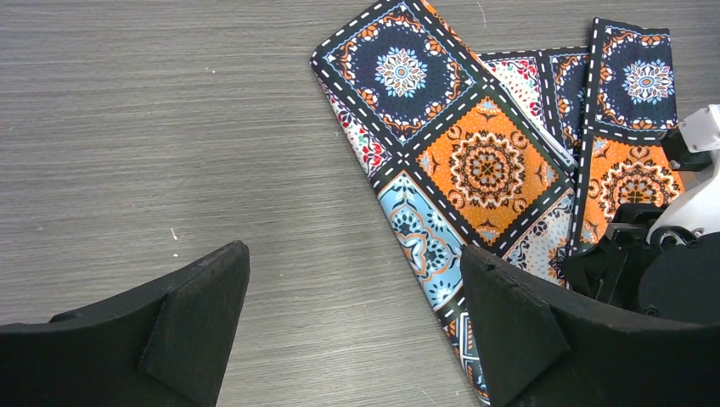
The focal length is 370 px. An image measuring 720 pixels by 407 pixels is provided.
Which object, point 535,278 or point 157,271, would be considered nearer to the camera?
point 535,278

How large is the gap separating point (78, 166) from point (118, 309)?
284 millimetres

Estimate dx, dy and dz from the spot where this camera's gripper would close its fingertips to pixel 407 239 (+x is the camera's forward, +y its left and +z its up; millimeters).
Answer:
(155, -42, -10)

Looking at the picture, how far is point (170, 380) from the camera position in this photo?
0.088 metres

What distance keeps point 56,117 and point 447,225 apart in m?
0.337

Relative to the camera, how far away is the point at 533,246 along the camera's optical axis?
1.104 feet

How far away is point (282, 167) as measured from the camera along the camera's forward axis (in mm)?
317

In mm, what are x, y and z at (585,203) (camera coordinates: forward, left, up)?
(343, -213, 2)

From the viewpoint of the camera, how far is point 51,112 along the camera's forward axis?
297 millimetres

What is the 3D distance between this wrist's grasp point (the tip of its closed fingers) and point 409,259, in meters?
0.167

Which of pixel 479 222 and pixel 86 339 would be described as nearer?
pixel 86 339

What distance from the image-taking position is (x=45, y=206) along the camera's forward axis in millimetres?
288

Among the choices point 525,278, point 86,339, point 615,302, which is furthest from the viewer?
point 615,302

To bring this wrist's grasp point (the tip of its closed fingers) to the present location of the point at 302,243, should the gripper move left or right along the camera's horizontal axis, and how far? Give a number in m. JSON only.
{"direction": "left", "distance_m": 0.046}

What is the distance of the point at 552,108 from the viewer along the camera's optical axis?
1.175 ft

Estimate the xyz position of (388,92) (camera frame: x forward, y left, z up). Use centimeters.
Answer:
(32.8, -2.6, 10.1)

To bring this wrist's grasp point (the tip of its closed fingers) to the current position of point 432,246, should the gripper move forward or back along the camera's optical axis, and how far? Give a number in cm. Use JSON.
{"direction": "forward", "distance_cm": 15.5}

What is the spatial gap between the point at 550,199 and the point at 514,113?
0.088 meters

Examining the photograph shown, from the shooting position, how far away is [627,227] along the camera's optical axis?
22.7 centimetres

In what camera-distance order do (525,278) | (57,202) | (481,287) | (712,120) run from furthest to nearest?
(57,202) → (712,120) → (481,287) → (525,278)

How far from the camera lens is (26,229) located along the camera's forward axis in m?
0.284

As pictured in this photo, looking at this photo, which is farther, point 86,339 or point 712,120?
point 712,120

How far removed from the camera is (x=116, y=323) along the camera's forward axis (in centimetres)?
6.9

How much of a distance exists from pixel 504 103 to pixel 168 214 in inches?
12.42

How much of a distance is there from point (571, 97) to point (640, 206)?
0.561 ft

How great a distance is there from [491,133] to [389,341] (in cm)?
21.0

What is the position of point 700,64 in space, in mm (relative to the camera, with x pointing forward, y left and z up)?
(390, -367, 153)
